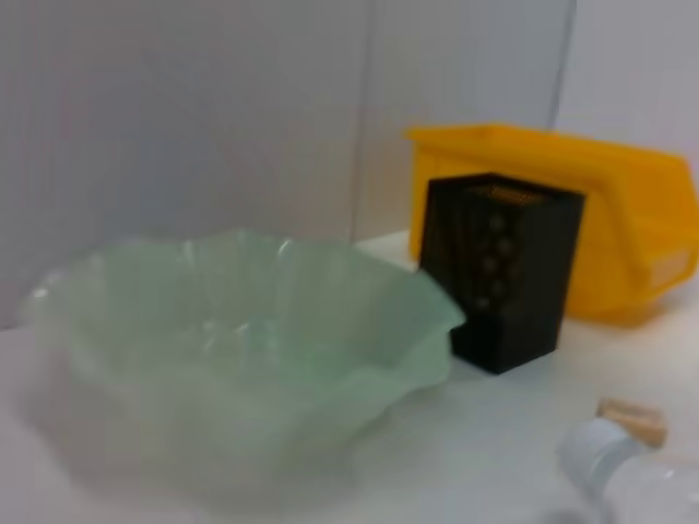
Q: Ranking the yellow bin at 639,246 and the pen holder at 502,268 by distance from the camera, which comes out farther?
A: the yellow bin
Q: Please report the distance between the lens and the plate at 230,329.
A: approximately 424 millimetres
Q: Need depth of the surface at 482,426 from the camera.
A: approximately 353 millimetres
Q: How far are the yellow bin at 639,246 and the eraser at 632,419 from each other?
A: approximately 157 millimetres
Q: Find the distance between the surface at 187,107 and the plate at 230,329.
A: approximately 164 millimetres
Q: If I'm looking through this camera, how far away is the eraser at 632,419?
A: approximately 347 millimetres
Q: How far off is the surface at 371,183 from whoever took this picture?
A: approximately 652 millimetres
